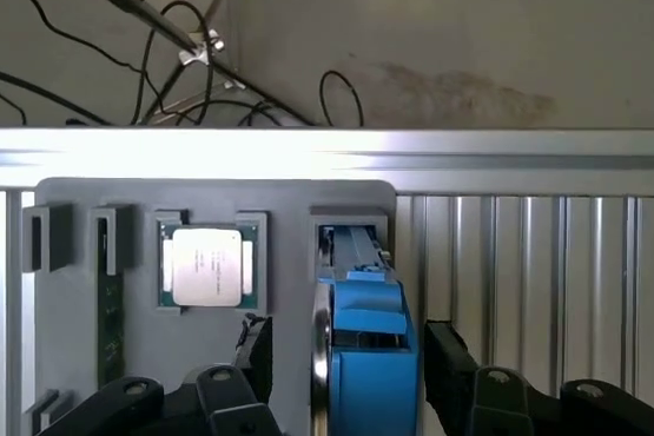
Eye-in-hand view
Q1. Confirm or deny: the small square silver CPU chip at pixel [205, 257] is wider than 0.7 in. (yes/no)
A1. yes

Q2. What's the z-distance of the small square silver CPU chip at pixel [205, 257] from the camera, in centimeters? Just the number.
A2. 24.7

